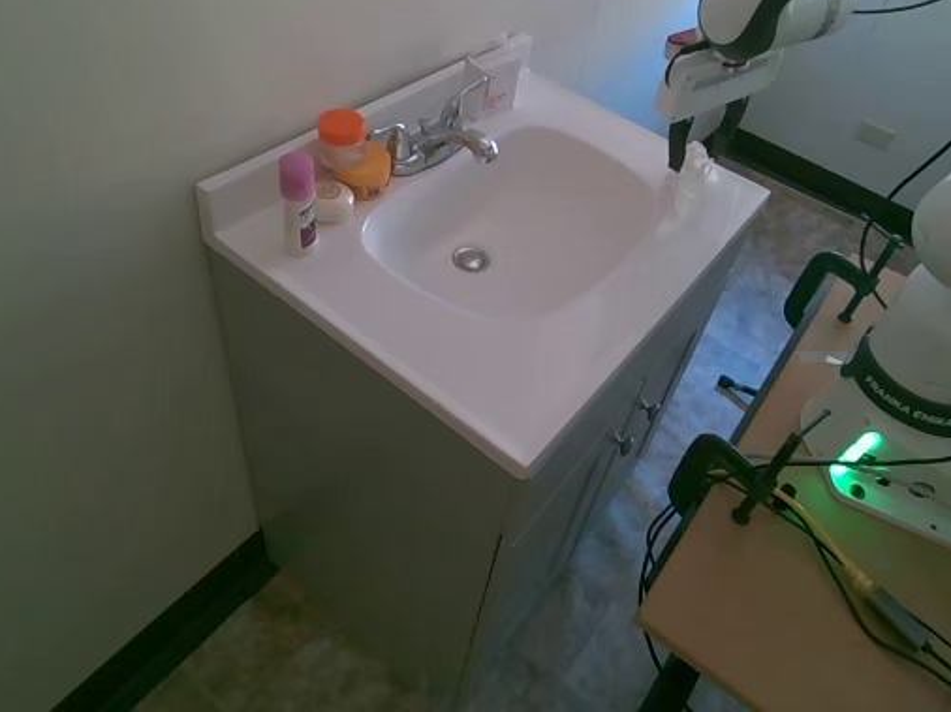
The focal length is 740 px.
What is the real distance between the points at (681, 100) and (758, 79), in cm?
14.6
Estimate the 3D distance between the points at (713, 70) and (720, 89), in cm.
4.1
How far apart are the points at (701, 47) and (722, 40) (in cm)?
13.5
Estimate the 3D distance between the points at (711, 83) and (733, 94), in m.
0.06
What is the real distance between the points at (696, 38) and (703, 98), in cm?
7.6
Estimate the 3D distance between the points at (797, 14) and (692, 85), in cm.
17.9
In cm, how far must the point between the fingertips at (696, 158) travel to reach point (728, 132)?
5.6
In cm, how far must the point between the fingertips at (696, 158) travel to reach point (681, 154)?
6.0
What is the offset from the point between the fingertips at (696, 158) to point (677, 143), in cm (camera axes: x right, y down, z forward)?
-4.1, -1.2, -5.7
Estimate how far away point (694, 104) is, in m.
0.94
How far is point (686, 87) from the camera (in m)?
0.91
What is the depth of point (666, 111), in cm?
93.2
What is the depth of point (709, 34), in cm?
78.7
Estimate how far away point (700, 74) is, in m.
0.91
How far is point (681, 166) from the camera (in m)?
1.02
